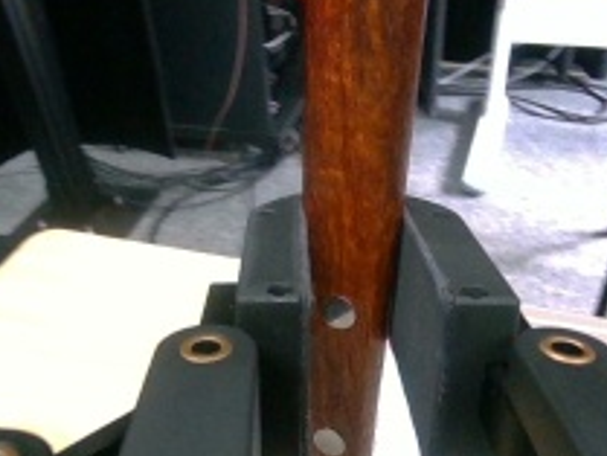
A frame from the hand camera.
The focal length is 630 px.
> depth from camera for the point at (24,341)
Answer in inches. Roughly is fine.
Estimated at 19 in.
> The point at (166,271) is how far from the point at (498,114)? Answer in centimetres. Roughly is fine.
147 cm or so.
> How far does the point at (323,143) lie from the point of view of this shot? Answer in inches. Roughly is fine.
Looks like 3 in.
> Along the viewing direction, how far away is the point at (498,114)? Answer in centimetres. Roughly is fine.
Estimated at 180 cm.
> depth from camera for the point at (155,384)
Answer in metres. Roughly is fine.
I'd say 0.06 m.
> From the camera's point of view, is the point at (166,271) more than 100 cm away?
no
